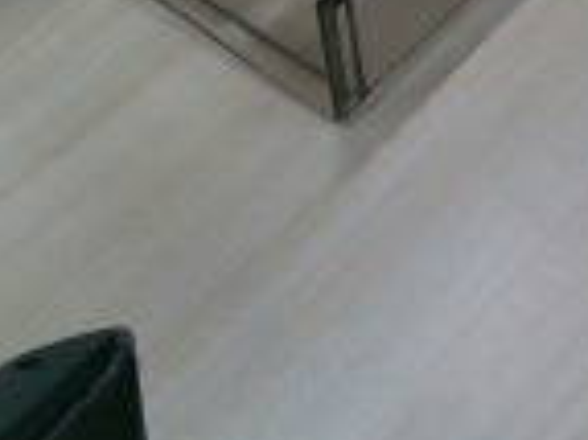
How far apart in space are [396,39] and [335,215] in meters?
0.04

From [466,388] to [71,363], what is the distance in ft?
0.25

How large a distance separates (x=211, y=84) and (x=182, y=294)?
0.153 ft

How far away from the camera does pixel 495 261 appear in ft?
0.51

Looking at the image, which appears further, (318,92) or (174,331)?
(318,92)

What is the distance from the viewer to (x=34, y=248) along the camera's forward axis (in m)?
0.17

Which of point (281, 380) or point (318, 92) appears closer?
point (281, 380)

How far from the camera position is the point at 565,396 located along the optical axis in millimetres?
139

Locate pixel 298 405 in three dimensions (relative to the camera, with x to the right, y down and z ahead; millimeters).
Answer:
(1, 31, 148)

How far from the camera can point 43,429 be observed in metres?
0.08

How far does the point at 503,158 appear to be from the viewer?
6.52 inches

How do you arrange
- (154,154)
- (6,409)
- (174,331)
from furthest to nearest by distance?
(154,154)
(174,331)
(6,409)

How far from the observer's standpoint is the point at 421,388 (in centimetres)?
14.5

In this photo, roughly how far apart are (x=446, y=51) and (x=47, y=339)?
0.09 metres

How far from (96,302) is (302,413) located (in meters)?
0.04

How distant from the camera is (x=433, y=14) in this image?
18.2cm

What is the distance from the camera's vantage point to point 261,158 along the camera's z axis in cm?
17.5

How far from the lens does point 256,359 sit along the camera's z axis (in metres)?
0.15

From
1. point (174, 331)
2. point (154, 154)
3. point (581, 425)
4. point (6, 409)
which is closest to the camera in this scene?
point (6, 409)

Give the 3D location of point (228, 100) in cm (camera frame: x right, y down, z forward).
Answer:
(-1.2, -2.3, 18.4)

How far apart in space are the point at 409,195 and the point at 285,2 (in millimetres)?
42

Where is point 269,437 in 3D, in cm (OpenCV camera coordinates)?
(-0.4, 3.5, 14.5)

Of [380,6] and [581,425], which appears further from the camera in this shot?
[380,6]
